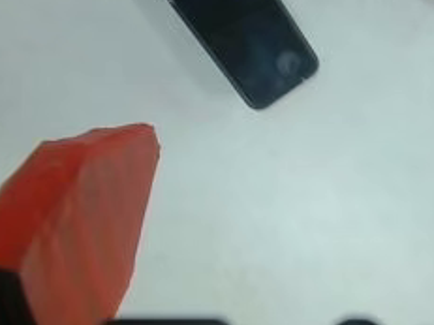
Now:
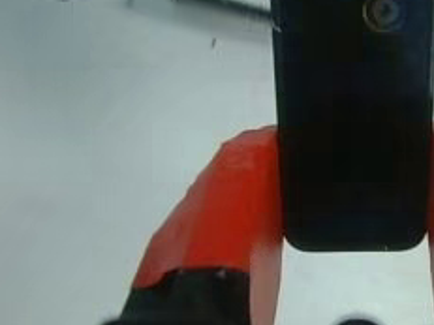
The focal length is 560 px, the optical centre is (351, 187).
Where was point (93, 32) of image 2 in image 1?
out of view
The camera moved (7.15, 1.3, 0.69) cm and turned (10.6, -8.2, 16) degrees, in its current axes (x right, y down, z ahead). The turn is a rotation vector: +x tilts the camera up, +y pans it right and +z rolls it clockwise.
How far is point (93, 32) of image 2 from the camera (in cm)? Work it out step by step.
Match in image 1: out of view, so can't triangulate
Estimated depth ≈ 18.0 cm
